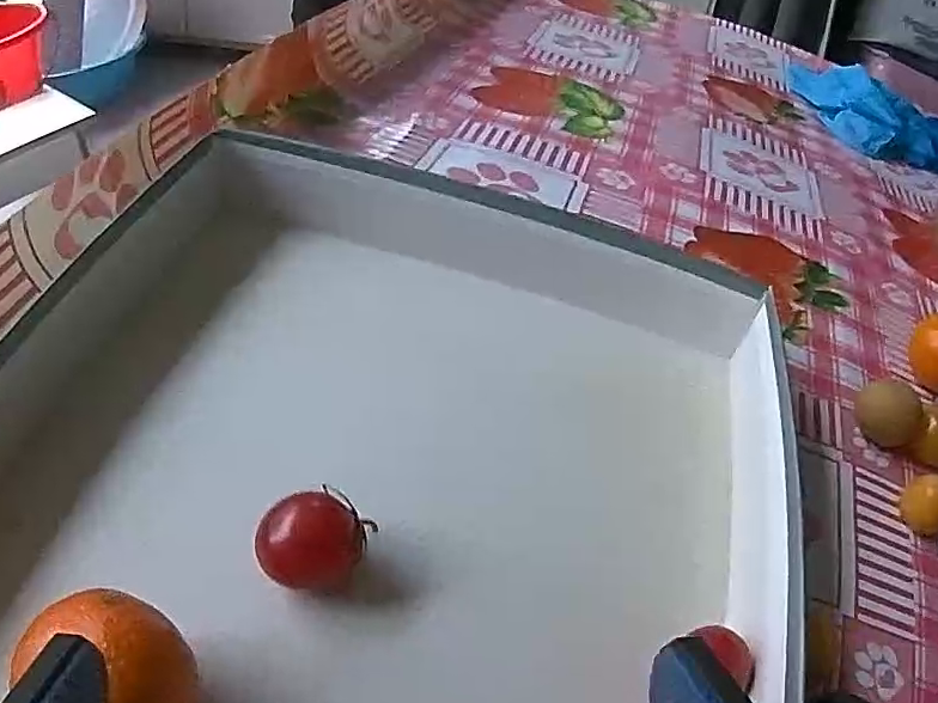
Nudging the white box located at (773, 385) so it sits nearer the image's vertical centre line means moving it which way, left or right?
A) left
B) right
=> A) left
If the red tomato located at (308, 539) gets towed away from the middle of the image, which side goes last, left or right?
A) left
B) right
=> B) right
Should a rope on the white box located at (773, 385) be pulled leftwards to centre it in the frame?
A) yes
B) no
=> A) yes
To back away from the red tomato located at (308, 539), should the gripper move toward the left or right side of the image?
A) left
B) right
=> B) right
